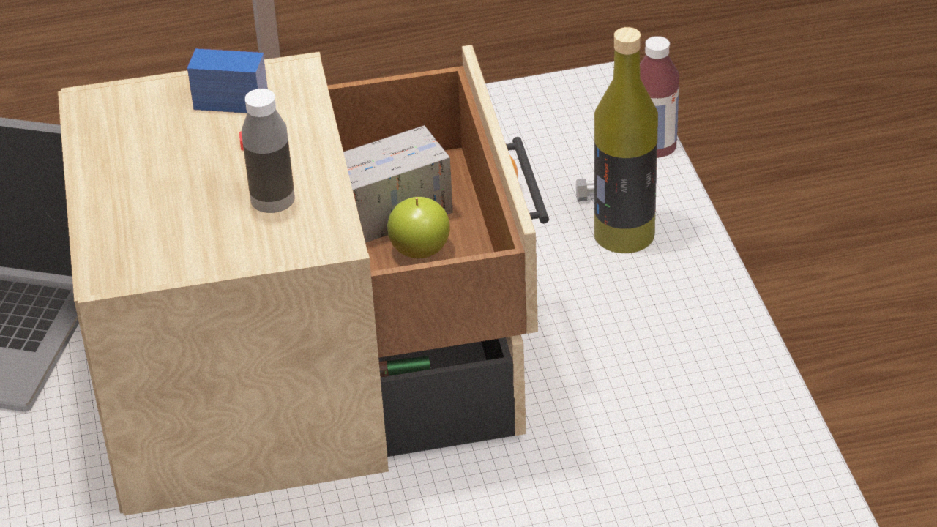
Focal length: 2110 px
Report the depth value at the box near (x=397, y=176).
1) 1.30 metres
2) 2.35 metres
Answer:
2) 2.35 metres
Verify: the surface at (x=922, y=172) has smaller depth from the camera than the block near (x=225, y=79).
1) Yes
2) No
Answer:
2) No
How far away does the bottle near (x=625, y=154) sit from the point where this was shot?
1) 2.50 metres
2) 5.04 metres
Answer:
1) 2.50 metres
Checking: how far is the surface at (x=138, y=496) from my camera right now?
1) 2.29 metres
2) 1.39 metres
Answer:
1) 2.29 metres
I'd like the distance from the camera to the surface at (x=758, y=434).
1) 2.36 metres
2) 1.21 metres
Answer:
1) 2.36 metres
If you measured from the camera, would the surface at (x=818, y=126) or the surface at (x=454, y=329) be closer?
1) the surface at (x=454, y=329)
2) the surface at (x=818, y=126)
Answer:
1) the surface at (x=454, y=329)
